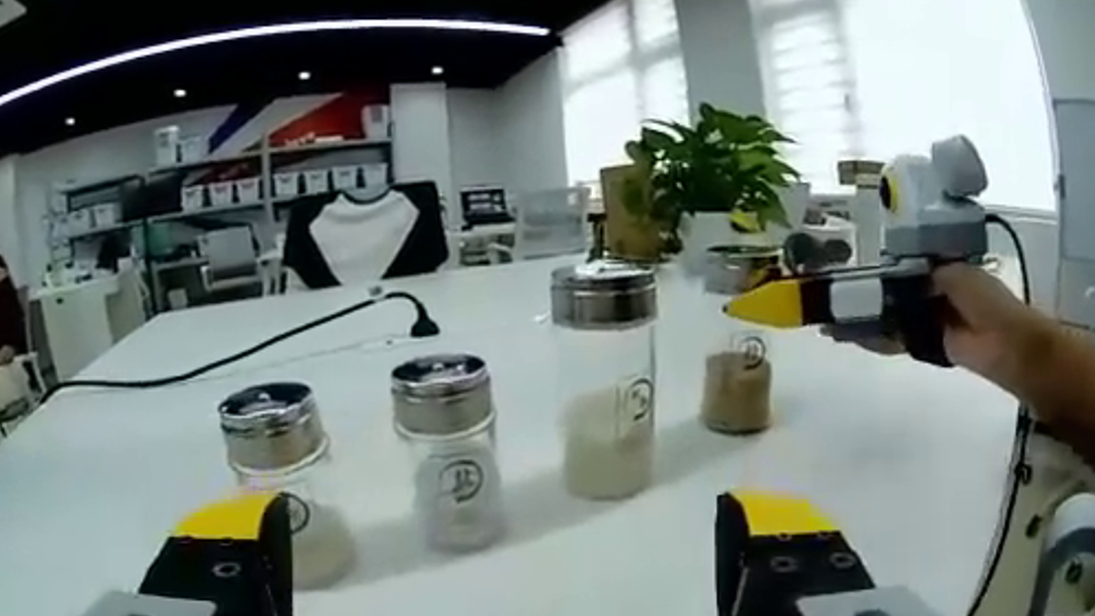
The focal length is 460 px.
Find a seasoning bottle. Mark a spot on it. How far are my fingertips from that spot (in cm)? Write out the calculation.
Where the fingertips would meet: at (497, 476), depth ≈ 12.4 cm
Seasoning bottle: at (445, 416), depth ≈ 18.8 cm
Forward = object depth - fingertip depth = 18.8 - 12.4 = 6.4 cm
Right of the fingertips ≈ -2.3 cm
Down from the fingertips ≈ -0.1 cm
Total distance = sqrt(forward^2 + right^2 + down^2) = sqrt(6.4^2 + (-2.3)^2 + (-0.1)^2) = 6.8 cm
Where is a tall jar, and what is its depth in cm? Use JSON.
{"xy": [603, 300], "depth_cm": 21.5}
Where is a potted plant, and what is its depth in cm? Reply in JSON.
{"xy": [709, 181], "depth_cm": 86.4}
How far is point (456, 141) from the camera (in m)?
5.481
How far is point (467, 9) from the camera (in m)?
3.923
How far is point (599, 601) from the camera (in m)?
0.161
